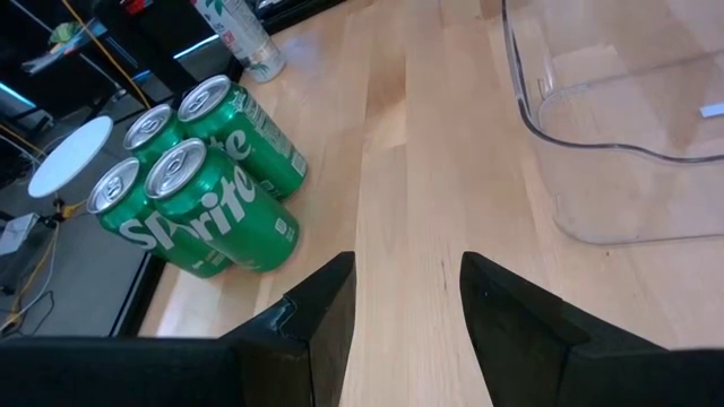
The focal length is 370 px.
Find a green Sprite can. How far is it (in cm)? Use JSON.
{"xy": [119, 202], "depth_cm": 28.1}
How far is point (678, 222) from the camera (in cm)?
21.4
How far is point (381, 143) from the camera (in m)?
0.363
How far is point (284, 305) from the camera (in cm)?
7.2
